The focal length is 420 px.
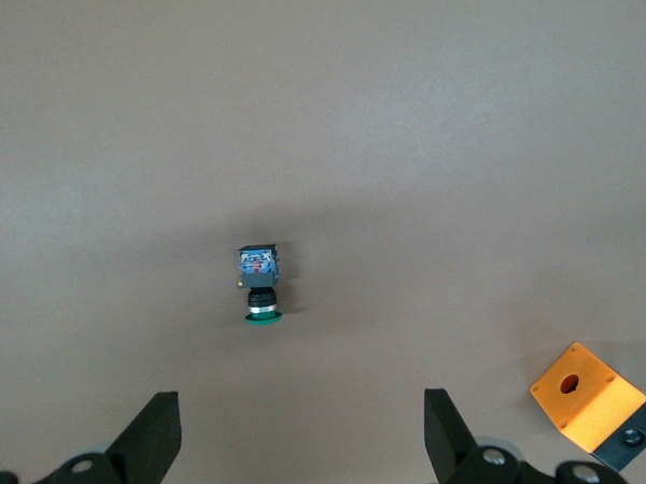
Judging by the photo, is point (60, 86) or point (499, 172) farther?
point (60, 86)

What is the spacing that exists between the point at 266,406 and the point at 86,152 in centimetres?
33.4

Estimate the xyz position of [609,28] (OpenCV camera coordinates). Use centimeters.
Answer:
(25.6, -19.1, 36.6)

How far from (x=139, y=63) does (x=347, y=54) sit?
0.205 meters

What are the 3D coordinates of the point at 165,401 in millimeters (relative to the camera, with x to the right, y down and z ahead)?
(-54, 55, 142)

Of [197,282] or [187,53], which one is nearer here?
[187,53]

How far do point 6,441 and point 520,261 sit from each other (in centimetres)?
63.1

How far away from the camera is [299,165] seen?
41.6cm

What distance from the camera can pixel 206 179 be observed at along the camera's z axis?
0.428m

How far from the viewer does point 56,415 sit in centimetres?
49.6

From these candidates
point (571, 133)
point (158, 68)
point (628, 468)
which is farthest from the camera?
point (628, 468)

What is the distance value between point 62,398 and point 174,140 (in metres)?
0.335

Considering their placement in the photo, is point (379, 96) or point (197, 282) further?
point (197, 282)

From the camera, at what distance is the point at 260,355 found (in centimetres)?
45.7

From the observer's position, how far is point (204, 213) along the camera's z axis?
1.427 feet

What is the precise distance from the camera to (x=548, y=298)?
16.33 inches

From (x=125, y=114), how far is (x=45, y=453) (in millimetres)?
419

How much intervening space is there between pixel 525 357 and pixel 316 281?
234 millimetres

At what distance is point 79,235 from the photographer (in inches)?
17.82

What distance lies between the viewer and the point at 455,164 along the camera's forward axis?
40.1 cm

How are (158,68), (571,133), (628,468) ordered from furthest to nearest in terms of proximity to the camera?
1. (628,468)
2. (158,68)
3. (571,133)

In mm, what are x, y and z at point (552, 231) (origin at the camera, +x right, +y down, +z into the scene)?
(225, -10, 403)

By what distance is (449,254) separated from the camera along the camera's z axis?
417mm
